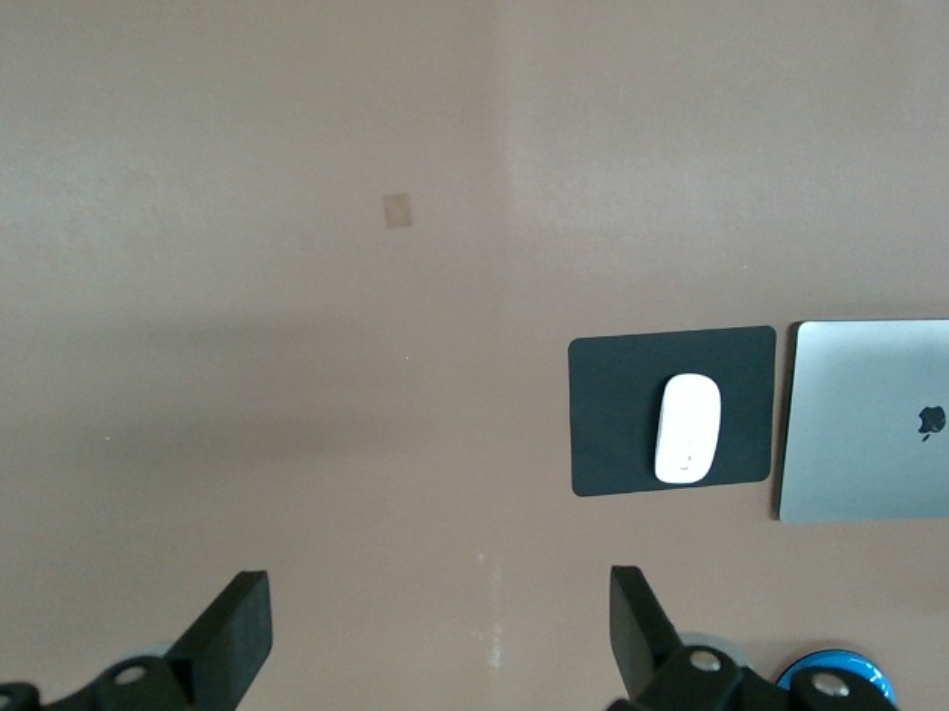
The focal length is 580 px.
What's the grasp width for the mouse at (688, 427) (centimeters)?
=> 6.0 cm
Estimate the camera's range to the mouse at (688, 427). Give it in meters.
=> 0.557 m
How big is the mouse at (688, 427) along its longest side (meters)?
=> 0.111 m
